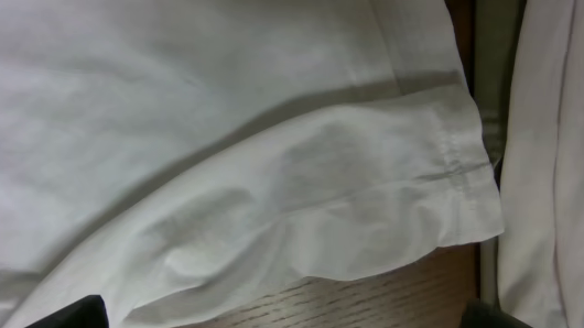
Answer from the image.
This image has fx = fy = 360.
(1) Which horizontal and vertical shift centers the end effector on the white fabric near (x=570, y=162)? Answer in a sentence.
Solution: The offset is 11.7 centimetres to the right and 2.3 centimetres up.
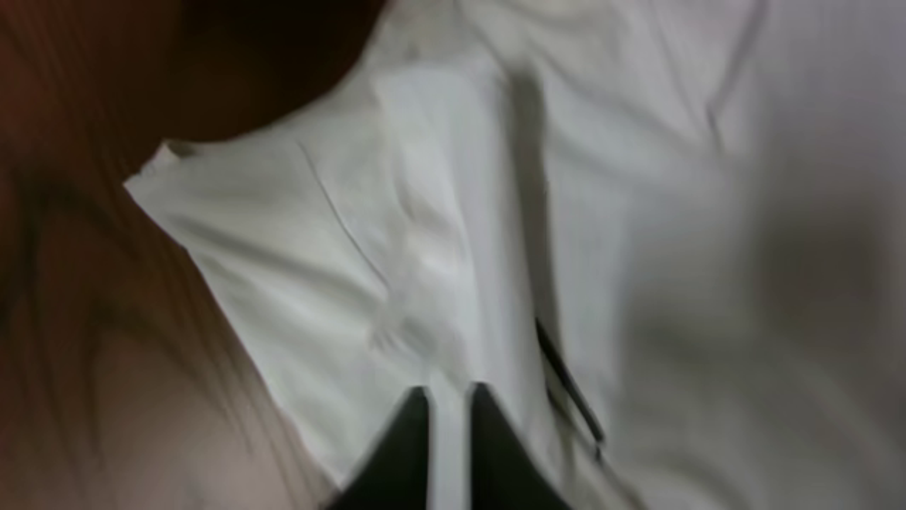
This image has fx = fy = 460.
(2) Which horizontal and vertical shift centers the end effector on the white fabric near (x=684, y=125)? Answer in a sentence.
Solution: The offset is 12.4 centimetres to the right and 3.2 centimetres up.
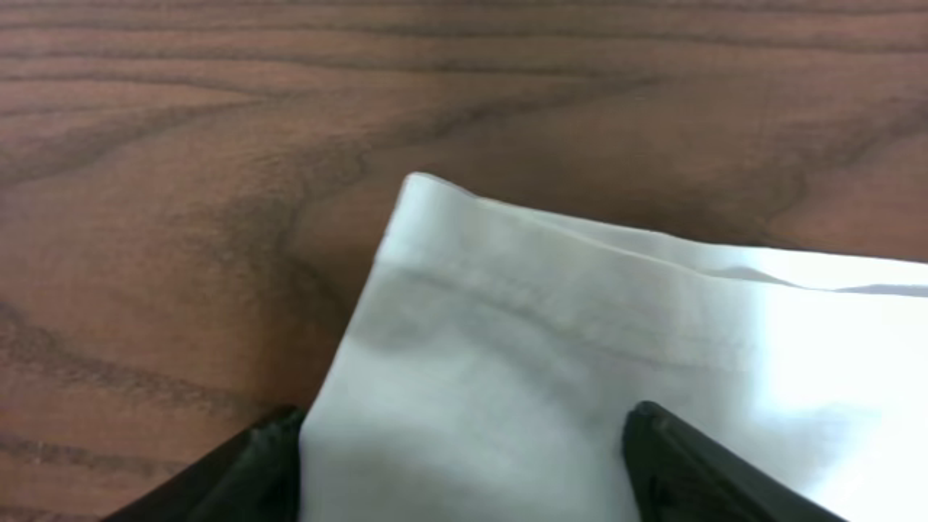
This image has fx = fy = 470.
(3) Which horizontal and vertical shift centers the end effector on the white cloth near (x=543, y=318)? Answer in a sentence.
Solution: The offset is 1.7 centimetres to the right and 1.7 centimetres up.
